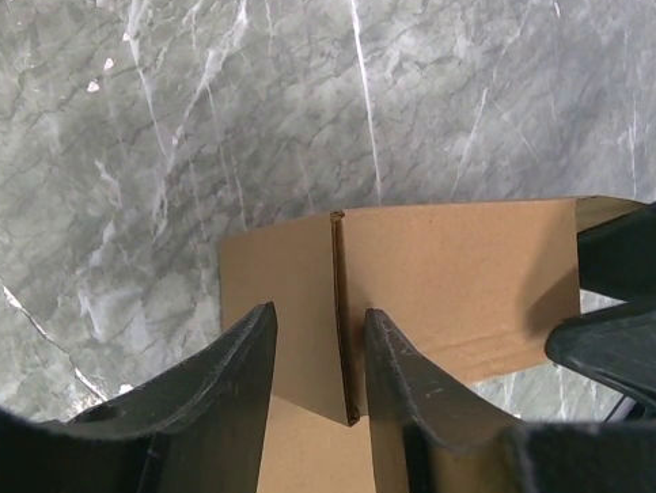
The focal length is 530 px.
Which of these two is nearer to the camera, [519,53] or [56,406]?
[56,406]

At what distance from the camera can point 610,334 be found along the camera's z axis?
16.0cm

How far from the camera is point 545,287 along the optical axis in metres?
0.191

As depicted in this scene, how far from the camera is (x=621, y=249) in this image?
21.1 centimetres

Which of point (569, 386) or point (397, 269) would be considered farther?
point (569, 386)

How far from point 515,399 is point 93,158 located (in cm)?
28.3

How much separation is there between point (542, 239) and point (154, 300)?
15.5cm

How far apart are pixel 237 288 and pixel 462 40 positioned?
190 mm

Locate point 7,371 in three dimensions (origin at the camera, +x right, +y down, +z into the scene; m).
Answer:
(-0.119, 0.046, 0.197)

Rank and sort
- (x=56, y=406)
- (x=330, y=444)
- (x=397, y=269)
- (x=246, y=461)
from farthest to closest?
(x=330, y=444) > (x=56, y=406) > (x=397, y=269) > (x=246, y=461)

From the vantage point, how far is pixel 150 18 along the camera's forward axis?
0.701ft

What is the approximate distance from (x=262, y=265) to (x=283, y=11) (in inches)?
4.85

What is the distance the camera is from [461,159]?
0.986 feet

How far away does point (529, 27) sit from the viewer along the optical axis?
12.64 inches

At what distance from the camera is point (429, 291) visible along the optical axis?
163 mm

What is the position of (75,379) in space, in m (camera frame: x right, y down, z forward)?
(-0.099, 0.052, 0.209)

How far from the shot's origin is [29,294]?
0.199 m

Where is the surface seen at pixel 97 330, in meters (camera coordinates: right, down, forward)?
(-0.092, 0.033, 0.211)

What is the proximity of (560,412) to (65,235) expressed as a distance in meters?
0.329

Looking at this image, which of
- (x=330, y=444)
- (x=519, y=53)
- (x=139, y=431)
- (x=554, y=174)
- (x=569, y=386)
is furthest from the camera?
(x=569, y=386)

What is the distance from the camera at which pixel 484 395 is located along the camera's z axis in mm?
324

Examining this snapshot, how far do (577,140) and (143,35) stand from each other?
0.912 ft

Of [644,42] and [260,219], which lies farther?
[644,42]
